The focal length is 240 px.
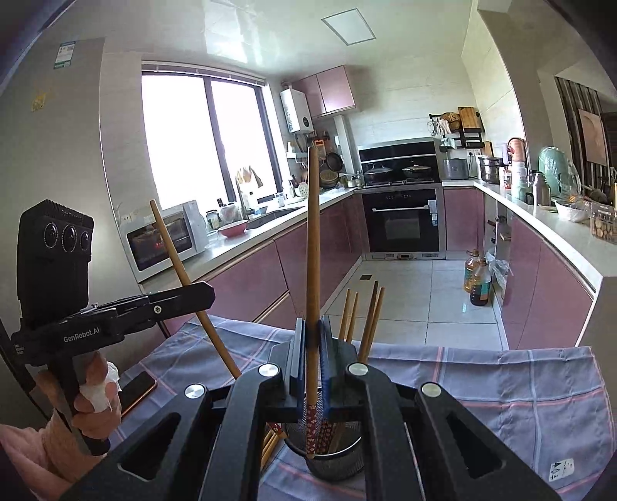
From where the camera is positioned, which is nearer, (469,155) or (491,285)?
(491,285)

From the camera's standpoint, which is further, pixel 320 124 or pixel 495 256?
pixel 320 124

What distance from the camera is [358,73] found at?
2.100 meters

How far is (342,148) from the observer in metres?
2.603

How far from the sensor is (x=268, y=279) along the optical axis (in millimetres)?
1209

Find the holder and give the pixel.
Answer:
(335, 463)

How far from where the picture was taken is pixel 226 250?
963 mm

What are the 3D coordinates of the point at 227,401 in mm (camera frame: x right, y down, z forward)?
(-27, 44, 65)

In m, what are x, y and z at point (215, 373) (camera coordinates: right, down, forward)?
(-0.183, 0.209, 0.404)

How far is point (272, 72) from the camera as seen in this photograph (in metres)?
1.875

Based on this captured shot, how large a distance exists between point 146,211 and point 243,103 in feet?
5.050

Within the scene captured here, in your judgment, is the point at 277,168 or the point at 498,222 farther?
the point at 277,168

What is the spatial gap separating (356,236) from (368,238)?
0.137 metres

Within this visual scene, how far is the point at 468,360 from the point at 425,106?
277.6 centimetres

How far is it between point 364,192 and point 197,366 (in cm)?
220.0

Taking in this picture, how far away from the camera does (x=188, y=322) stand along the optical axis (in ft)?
1.975

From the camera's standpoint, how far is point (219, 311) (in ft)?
3.019

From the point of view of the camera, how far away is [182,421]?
51 mm
